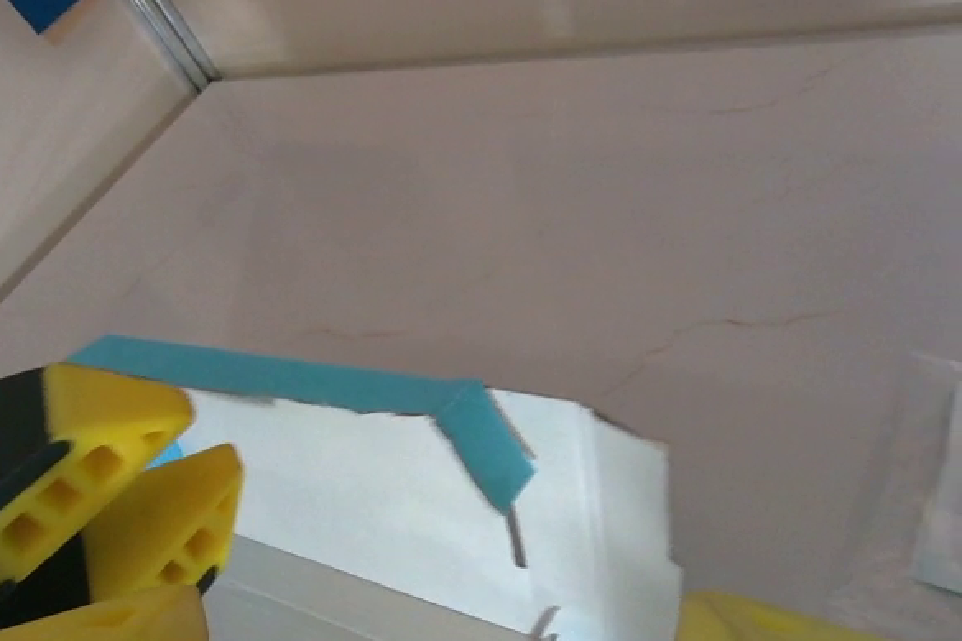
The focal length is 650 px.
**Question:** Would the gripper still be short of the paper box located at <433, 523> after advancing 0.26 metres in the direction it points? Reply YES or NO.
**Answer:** NO

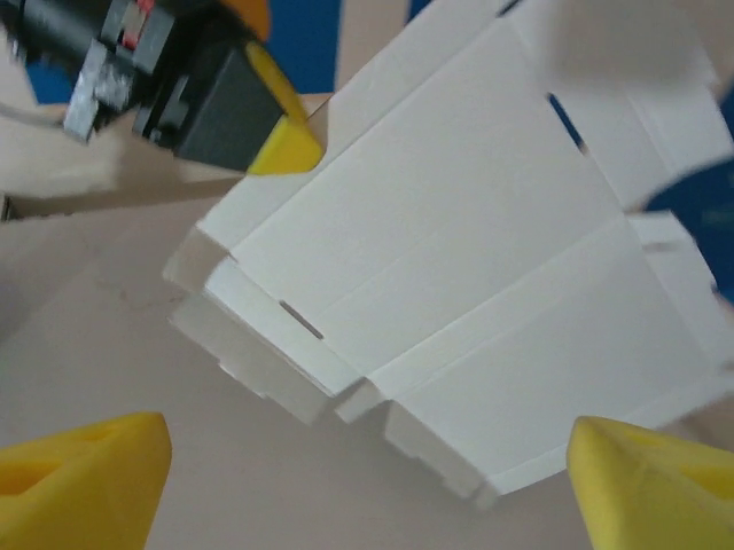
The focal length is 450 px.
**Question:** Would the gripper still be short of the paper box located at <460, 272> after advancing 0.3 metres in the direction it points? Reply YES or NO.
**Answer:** NO

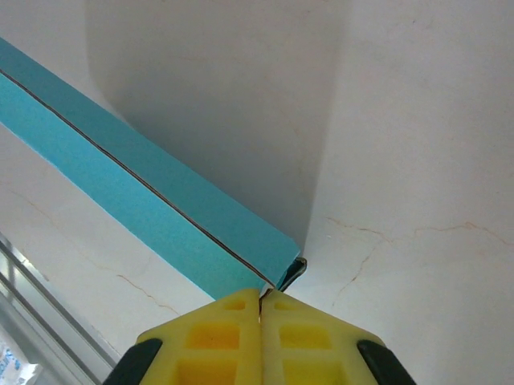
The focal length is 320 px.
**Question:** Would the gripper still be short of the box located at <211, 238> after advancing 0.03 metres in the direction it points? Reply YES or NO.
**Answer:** NO

